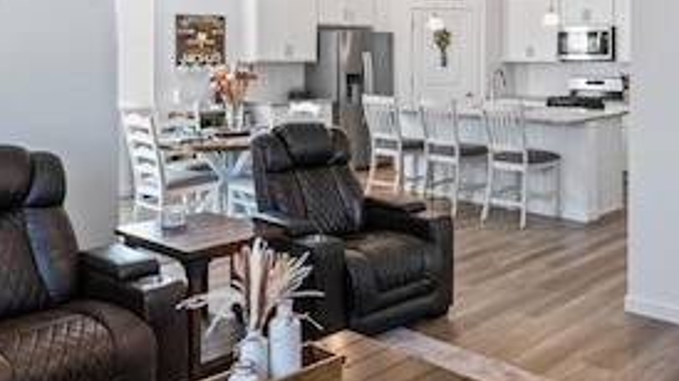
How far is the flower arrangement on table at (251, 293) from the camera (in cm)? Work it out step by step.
Edge pixels: (207, 319), (309, 254)
Real span ≈ 33.3 cm
Span in the image = √((309 − 207)² + (319 − 254)²) = 121 px
Focal length ≈ 730 px
Depth = focal length × real span / span in the image = 730 × 33.3 / 121 = 200.9 cm
